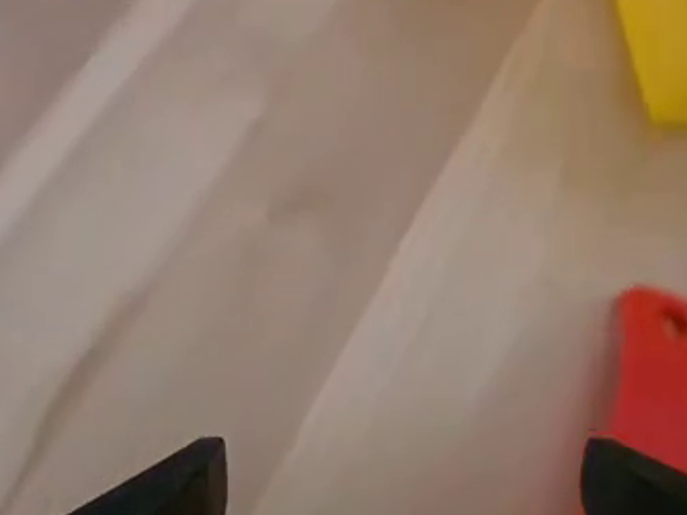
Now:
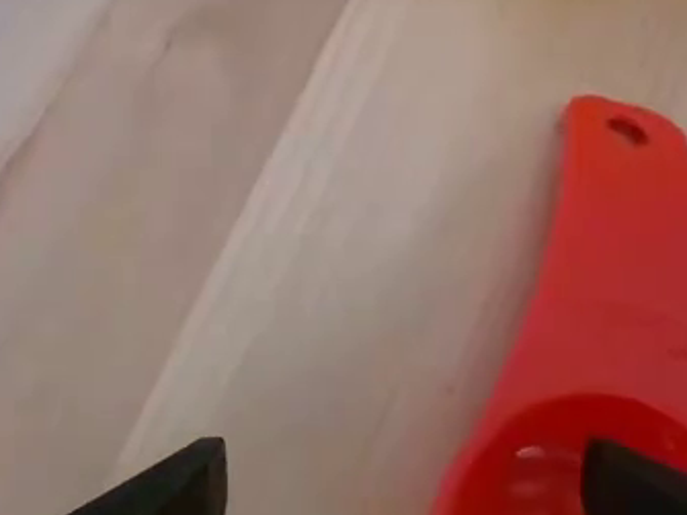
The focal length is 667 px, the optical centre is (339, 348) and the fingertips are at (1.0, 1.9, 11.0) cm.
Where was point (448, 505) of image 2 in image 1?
out of view
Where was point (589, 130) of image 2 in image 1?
[642, 316]
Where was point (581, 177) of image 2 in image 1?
[636, 356]
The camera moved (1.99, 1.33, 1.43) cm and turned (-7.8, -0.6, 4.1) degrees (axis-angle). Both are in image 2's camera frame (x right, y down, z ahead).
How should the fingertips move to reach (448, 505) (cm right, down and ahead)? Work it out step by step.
Match in image 1: out of view, so can't triangulate
Depth: about 11.4 cm
Right of the camera = (x - centre x) * depth / focal length = (448 - 339) * 11.4 / 667 = 1.9 cm
Down from the camera = (y - centre y) * depth / focal length = (505 - 348) * 11.4 / 667 = 2.7 cm
From the fingertips = (right, down, depth) - fingertips = (1.9, 2.7, 11.4) - (1.0, 1.9, 11.0) = (0.9, 0.8, 0.4) cm
Is that point where the fingertips would close? yes
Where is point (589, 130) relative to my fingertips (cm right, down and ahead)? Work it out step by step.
Match in image 1: (642, 316)
Lens distortion: small
Corrected for the turn = (642, 316) rotated by (7.8, 0.6, -4.1) degrees = (650, 201)
Shift in y = 201 - 130 = 71 px
Pixels from centre = 201 - 348 = -147 px
Depth = (focal length * move down - pixels from centre * move ahead) / shift = (667 * 1.33 - (-147) * 1.43) / 71 = (887.11 - (-210.21)) / 71 = 1097.32 / 71 = 15.5 cm
Right of the camera = (x - centre x) * depth / focal length = (589 - 339) * 15.5 / 667 = 5.8 cm
Down from the camera = (y - centre y) * depth / focal length = (130 - 348) * 15.5 / 667 = -5.1 cm
From the fingertips = (right, down, depth) - fingertips = (5.8, -5.1, 15.5) - (1.0, 1.9, 11.0) = (4.8, -7.0, 4.5) cm
Is that point where the fingertips would close? no
